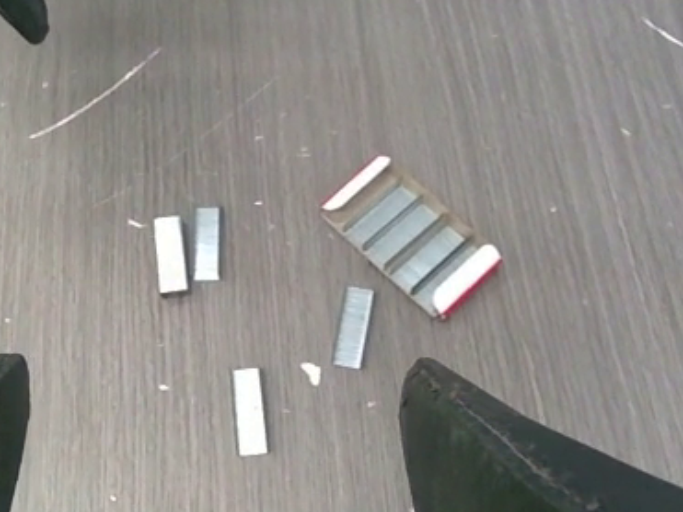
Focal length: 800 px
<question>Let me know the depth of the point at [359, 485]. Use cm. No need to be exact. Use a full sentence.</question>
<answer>The range from the camera to the point at [359, 485] is 32 centimeters.</answer>
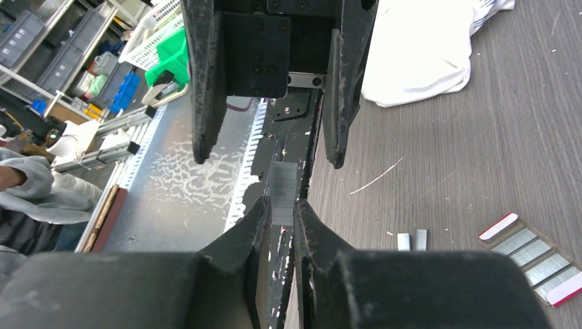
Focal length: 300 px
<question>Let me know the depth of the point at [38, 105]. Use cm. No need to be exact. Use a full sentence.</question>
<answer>The range from the camera to the point at [38, 105] is 301 centimeters.</answer>
